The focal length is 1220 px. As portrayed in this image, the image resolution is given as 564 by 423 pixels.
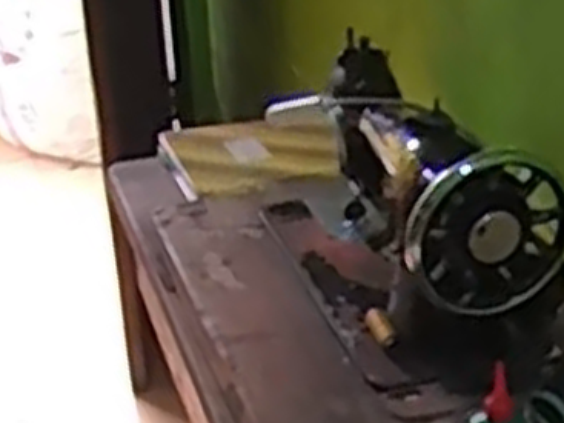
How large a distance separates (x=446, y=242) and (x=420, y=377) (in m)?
0.167

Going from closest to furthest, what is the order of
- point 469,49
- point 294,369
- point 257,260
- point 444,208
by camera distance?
1. point 444,208
2. point 294,369
3. point 257,260
4. point 469,49

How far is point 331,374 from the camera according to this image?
1.042 metres

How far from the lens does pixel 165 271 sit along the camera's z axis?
1.259 metres

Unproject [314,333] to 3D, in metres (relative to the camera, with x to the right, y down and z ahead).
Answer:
(0.029, 0.110, 1.102)

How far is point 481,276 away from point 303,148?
556mm

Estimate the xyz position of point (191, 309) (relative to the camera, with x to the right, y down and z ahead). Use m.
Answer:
(-0.091, 0.099, 1.231)

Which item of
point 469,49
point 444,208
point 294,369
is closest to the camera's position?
point 444,208

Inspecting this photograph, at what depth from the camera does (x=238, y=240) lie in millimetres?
1301

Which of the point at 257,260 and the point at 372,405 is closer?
the point at 372,405

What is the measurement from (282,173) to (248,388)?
1.586ft

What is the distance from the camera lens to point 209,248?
4.295ft

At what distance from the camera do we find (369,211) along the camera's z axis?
4.226 ft

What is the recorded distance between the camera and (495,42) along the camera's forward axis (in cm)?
141.2

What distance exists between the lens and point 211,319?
1.199 metres

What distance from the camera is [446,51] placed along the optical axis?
1547mm

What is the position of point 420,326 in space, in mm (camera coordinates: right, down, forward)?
(124, 103, 1086)

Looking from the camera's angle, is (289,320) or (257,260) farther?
(257,260)

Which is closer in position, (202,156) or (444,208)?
(444,208)

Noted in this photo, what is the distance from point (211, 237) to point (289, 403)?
34.3cm

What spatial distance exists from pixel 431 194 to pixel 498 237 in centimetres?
7.7

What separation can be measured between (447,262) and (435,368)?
140mm

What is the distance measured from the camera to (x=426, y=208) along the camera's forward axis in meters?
0.944
